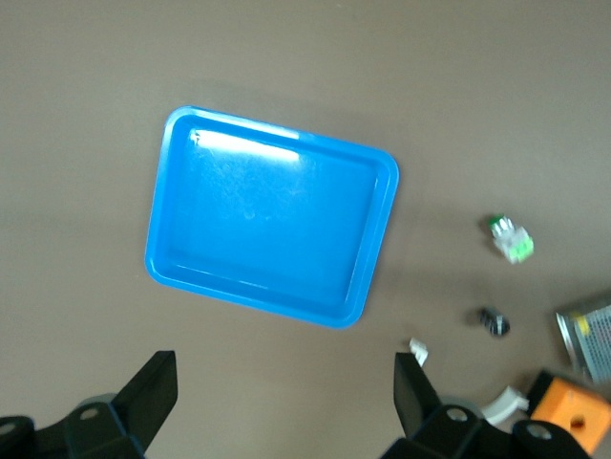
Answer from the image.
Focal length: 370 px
Looking through the gripper camera, what's the vertical distance between the gripper's aim line and the blue tray at (270, 214)?
(a) down: 6 cm
(b) up: 6 cm
-> b
sideways offset the blue tray at (270, 214) vs gripper
(a) left: 5 cm
(b) right: 5 cm
-> a
How much more forward travel do the fingers need to be level with the blue tray at (270, 214)?
(a) 18 cm
(b) 58 cm
(c) 27 cm
(d) 39 cm
-> d
